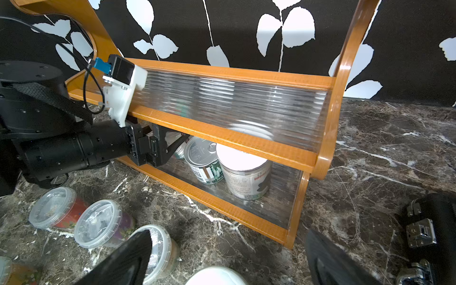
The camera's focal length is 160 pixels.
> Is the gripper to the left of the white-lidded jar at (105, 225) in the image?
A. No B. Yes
A
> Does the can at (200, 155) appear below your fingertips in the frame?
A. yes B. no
B
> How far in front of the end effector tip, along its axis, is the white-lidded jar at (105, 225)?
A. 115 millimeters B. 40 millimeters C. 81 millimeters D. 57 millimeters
A
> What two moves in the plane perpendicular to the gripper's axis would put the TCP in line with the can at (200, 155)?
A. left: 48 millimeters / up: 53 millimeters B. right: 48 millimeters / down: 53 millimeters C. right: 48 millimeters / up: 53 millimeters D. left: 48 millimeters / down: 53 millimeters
D
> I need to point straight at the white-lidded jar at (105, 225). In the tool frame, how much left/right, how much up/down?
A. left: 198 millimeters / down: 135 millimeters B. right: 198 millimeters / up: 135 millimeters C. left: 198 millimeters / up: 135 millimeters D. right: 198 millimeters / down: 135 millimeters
A
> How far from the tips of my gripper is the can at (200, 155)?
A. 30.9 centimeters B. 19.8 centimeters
B
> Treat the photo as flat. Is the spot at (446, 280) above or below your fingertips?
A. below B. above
A
